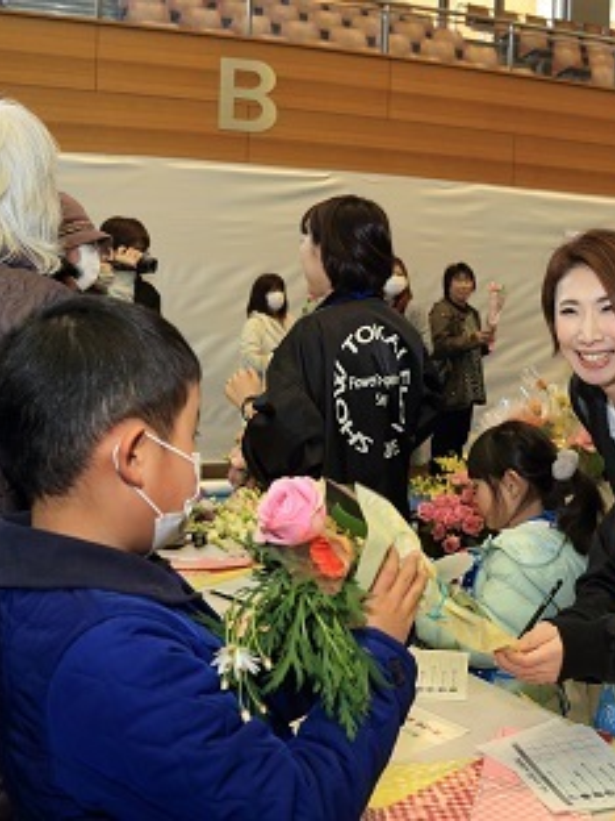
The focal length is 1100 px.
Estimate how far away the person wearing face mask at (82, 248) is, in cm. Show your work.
Opposite edges: (77, 199), (72, 288)
True size ≈ 18.6 cm
Apparent size = √((77 − 72)² + (288 − 199)²) = 89 px
Depth = focal length × true size ÷ apparent size = 1100 × 18.6 ÷ 89 = 229.9 cm
